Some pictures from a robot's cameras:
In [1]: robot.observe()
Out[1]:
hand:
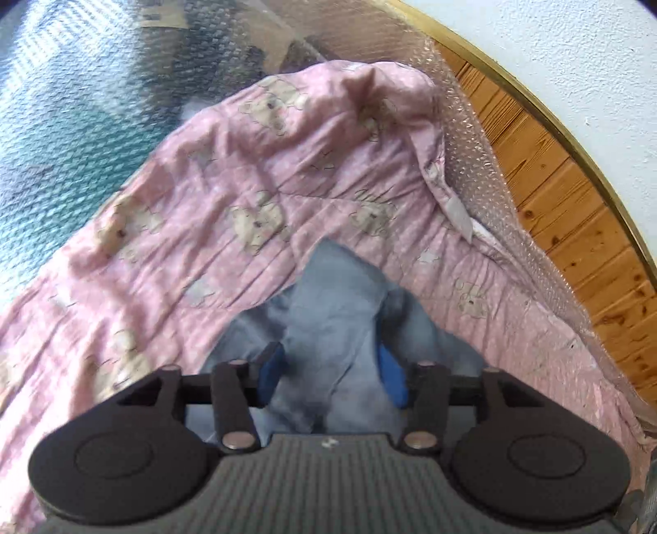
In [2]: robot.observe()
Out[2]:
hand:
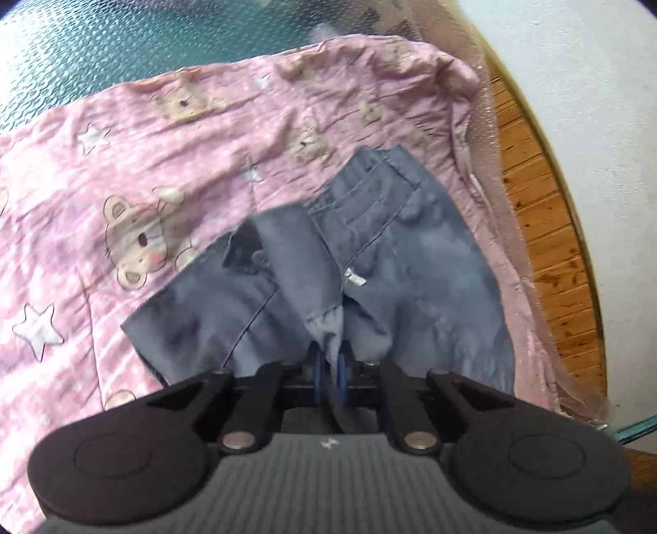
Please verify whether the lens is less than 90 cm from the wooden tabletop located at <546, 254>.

yes

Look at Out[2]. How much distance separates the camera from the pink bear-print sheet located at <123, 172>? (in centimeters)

14 cm

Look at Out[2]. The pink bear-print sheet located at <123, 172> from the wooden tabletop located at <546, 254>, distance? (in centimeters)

80 cm

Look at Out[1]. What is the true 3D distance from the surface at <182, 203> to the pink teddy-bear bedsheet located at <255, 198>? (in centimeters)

7 cm

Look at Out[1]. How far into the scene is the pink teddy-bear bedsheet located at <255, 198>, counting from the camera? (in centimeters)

28 cm

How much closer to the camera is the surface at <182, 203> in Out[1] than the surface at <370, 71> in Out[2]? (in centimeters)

13 cm

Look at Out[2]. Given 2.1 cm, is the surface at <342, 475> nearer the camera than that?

no

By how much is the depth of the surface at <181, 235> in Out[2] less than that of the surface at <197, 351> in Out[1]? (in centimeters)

4 cm

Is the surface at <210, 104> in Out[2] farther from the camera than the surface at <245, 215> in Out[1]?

no

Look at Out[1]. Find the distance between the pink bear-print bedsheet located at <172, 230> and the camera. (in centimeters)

23 cm

